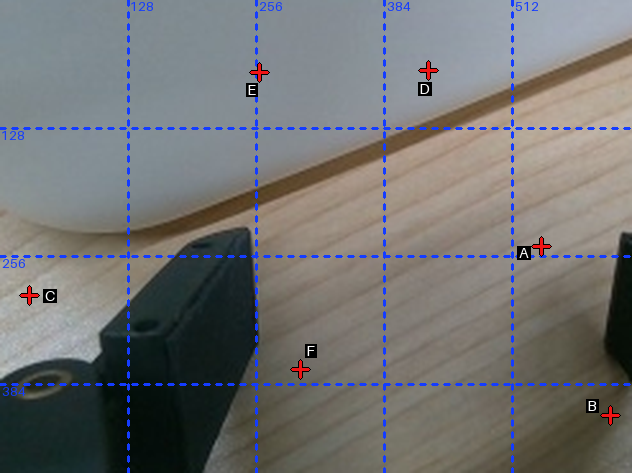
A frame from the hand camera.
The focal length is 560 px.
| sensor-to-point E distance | 0.091m |
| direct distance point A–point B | 0.036m |
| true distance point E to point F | 0.054m |
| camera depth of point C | 0.117m |
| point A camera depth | 0.113m |
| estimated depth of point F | 0.106m |
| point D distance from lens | 0.105m |
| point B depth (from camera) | 0.096m |
